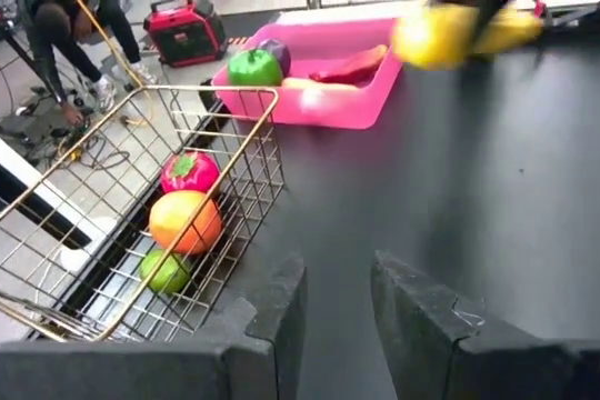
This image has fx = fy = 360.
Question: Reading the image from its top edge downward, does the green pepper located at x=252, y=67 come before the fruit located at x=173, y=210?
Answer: yes

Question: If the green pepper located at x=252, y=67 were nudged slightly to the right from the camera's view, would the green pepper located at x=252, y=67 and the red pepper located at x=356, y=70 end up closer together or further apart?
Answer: closer together

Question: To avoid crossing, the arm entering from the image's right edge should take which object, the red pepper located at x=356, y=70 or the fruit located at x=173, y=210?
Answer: the red pepper

